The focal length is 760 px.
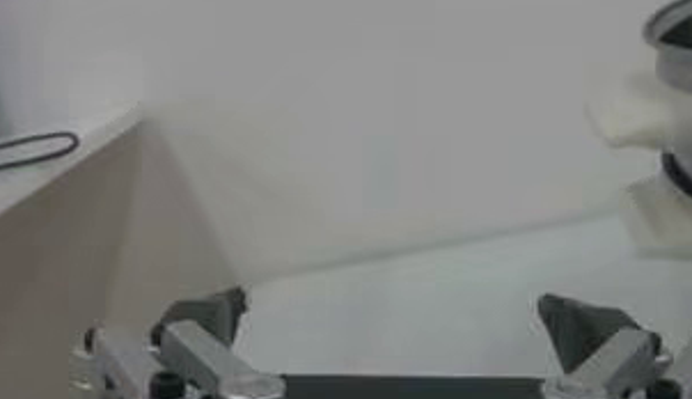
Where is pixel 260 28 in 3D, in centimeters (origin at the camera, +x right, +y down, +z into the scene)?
(-8.1, -16.2, 70.4)

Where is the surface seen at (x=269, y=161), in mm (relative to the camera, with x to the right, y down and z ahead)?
(-75, -38, 749)

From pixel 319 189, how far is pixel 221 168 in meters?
0.102

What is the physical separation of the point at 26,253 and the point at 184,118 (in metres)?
0.243

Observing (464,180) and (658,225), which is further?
(464,180)

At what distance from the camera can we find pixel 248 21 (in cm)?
70.4

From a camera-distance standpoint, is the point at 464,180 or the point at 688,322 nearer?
the point at 688,322

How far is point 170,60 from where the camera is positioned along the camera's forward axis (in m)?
0.729

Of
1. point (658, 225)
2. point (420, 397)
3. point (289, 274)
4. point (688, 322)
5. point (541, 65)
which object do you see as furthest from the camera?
point (289, 274)

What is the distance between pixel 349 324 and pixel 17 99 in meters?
0.410

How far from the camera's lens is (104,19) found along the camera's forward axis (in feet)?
2.378

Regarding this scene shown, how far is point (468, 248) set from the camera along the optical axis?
28.09 inches

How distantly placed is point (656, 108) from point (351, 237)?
0.464 m

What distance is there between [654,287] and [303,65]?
0.362 meters

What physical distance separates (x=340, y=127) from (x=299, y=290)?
0.162 meters

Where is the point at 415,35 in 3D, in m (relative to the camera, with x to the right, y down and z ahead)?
(0.065, -0.151, 0.684)

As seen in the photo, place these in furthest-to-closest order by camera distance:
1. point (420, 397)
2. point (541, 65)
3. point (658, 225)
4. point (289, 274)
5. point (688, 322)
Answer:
1. point (289, 274)
2. point (541, 65)
3. point (688, 322)
4. point (658, 225)
5. point (420, 397)

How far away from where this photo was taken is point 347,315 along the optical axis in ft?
2.191

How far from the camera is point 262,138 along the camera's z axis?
29.20 inches

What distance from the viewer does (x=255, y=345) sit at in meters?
0.672

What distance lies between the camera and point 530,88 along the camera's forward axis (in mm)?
684

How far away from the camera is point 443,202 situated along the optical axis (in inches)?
28.96

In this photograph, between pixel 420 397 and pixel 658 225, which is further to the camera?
pixel 658 225
